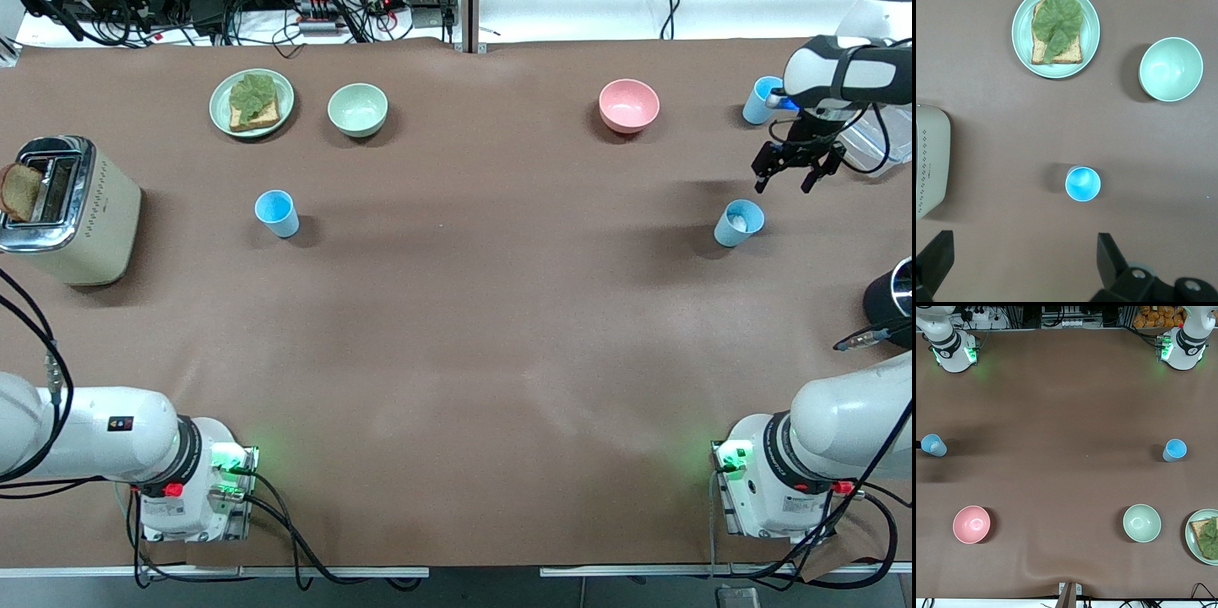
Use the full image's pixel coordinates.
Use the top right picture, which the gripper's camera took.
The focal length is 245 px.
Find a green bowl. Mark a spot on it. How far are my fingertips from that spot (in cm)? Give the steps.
Where the fingertips would meet: at (1025, 246), depth ≈ 16.4 cm
Green bowl: at (1170, 69), depth ≈ 56.4 cm
Forward = object depth - fingertip depth = 56.4 - 16.4 = 40.0 cm
Right of the fingertips ≈ 31.1 cm
Down from the fingertips ≈ -25.8 cm
Total distance = √(forward² + right² + down²) = √(40.0² + 31.1² + (-25.8)²) = 56.9 cm
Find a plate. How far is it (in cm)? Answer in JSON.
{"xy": [1090, 38], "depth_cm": 56.2}
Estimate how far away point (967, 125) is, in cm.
60.8
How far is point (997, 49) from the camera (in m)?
0.580
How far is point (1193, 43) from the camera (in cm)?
56.7
